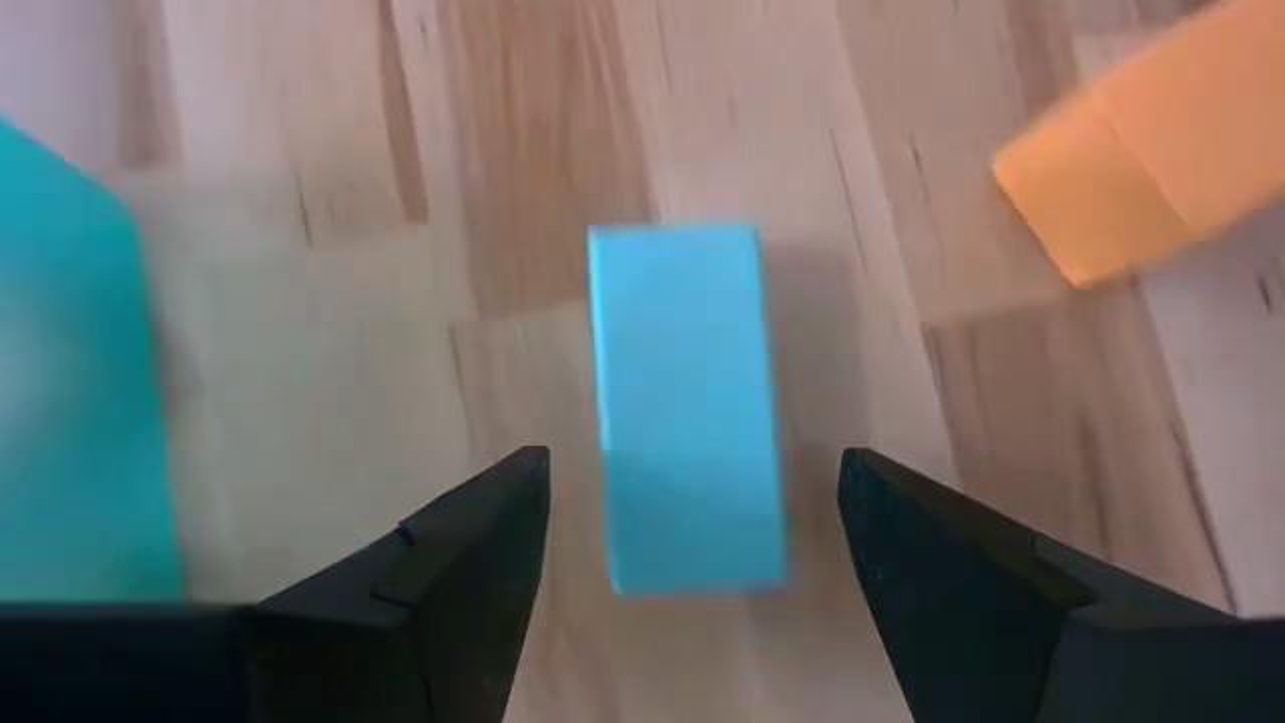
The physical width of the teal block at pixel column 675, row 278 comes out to 1.1 inches.
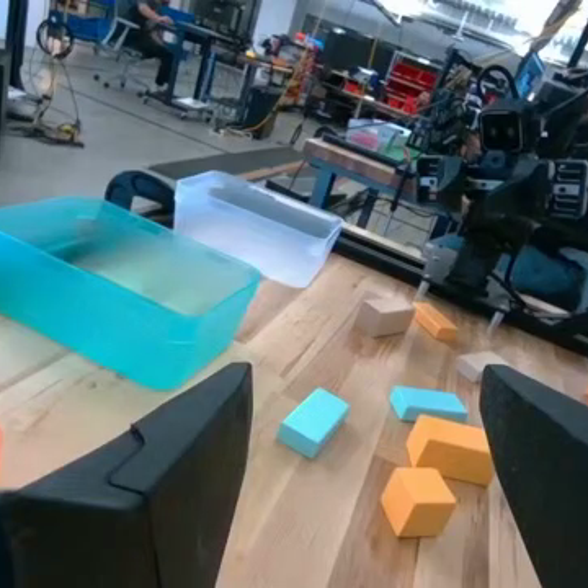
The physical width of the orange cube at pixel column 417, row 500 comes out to 1.8 inches.
